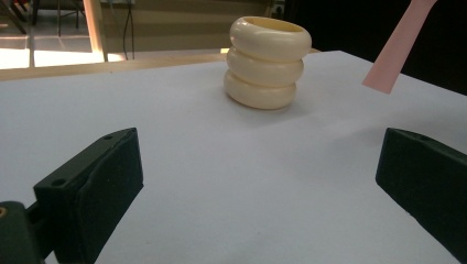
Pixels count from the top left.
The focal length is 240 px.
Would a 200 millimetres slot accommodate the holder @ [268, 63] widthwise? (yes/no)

yes

